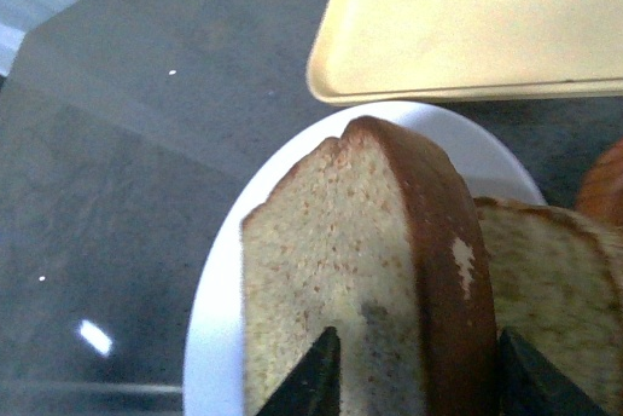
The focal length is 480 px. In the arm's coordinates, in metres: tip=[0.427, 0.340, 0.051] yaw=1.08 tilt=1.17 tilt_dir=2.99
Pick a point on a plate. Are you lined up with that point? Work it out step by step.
Plate: at (213, 397)
Where the gripper would land, going straight down: (415, 341)
Offset right in the picture ≈ -0.171 m
Offset up in the picture ≈ 0.020 m (measured in the arm's xy plane; from this camera angle, the point appears below the landing spot)
Picture right, in the arm's axes = (cos(yaw), sin(yaw)) = (cos(1.08), sin(1.08)) = (0.471, 0.882)
Picture up, in the arm's axes = (-sin(yaw), cos(yaw)) = (-0.882, 0.471)
Move = offset right × picture right + offset up × picture up = -0.171 × (0.471, 0.882) + 0.020 × (-0.882, 0.471) = (-0.098, -0.141) m
New position = tip + move = (0.427, 0.340) + (-0.098, -0.141) = (0.329, 0.199) m
Distance to move = √((-0.098)² + (-0.141)²) = 0.172 m
Lined up (within 0.02 m)? 0.172 ≥ 0.02, so no
